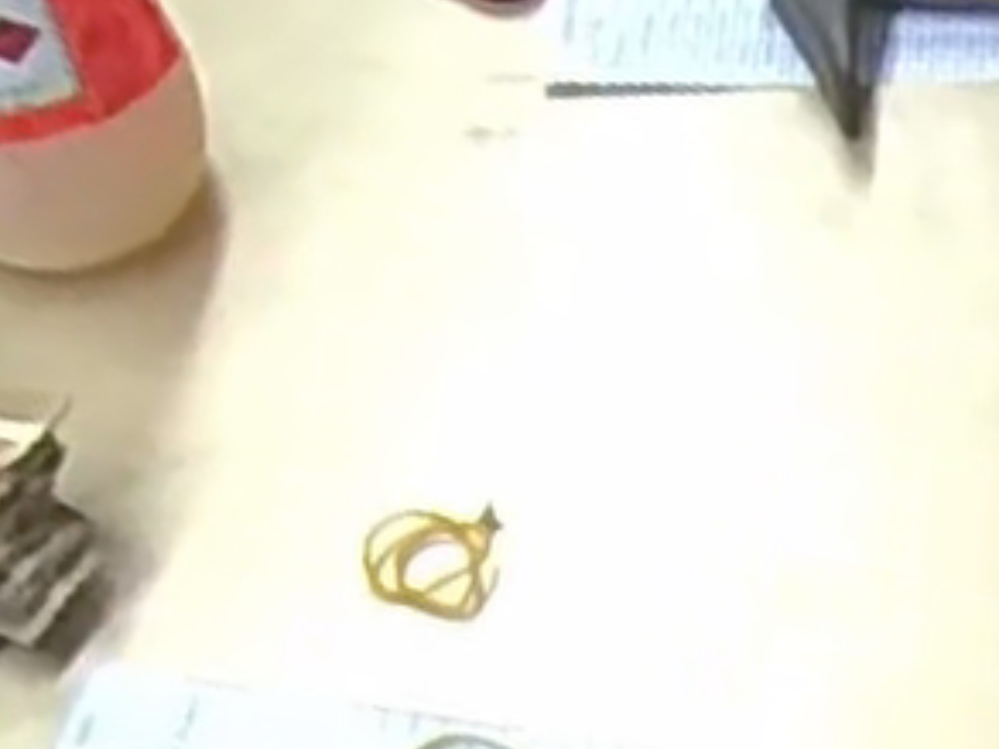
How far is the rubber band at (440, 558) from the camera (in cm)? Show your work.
Opposite edges: (360, 563), (499, 563)
True size: about 2.8 cm
Apparent size = 499 - 360 = 139 px
Focal length: about 2340 px
Depth = focal length * true size / apparent size = 2340 * 2.8 / 139 = 47.1 cm
